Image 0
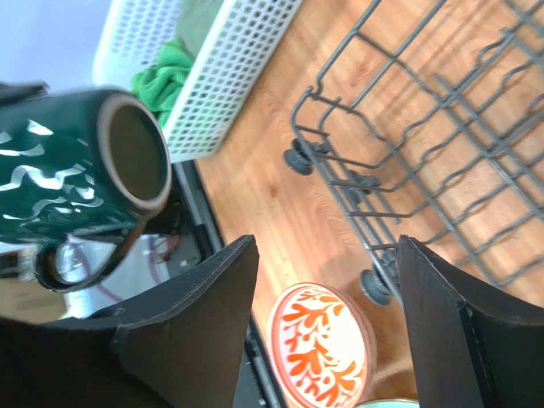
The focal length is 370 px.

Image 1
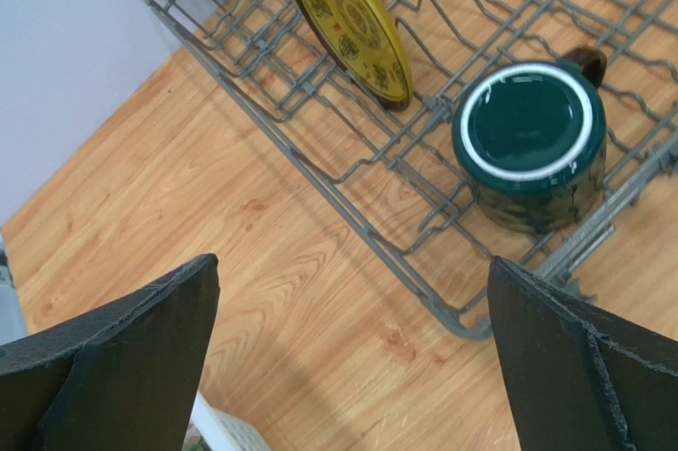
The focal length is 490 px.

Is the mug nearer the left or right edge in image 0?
left

